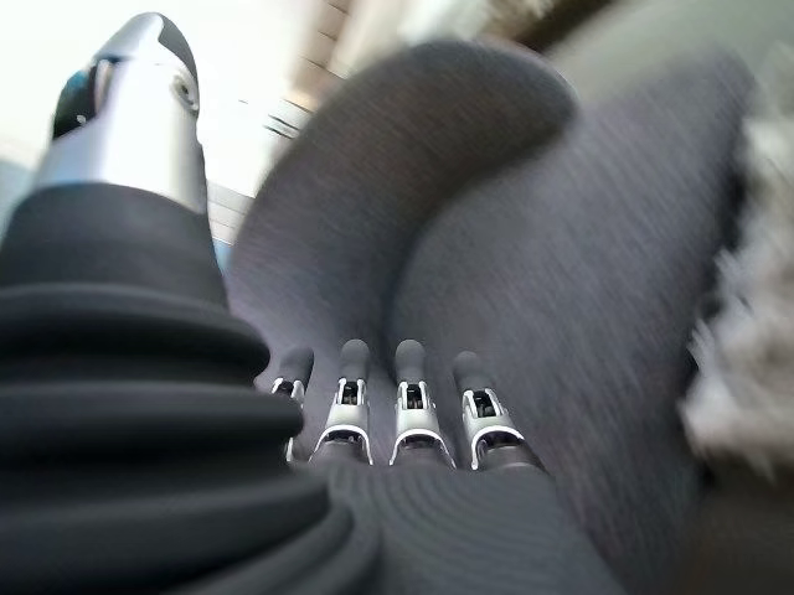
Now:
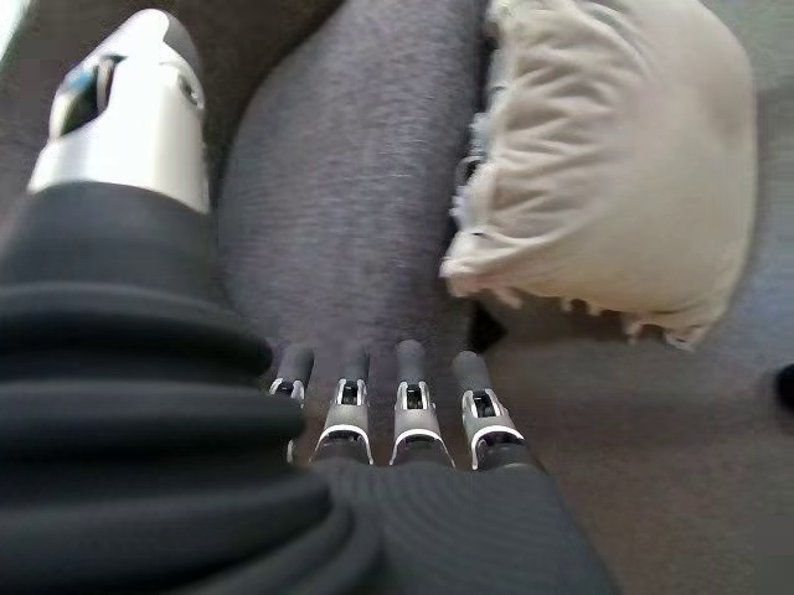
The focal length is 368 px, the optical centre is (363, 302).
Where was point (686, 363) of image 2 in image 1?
out of view
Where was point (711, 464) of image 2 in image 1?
out of view
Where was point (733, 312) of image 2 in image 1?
out of view
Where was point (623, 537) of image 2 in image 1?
out of view
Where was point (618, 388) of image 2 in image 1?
out of view
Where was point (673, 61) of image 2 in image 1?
out of view
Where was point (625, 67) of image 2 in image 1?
out of view
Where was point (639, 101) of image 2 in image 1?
out of view
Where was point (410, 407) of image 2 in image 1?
moved
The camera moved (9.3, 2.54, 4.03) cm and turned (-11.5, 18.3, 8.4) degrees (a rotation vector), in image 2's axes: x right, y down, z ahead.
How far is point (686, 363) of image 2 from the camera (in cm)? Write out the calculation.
Match in image 1: out of view, so can't triangulate
Depth by eye ~ 51.8 cm
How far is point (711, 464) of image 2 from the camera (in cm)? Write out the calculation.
Match in image 1: out of view, so can't triangulate
Depth by eye ~ 49.0 cm
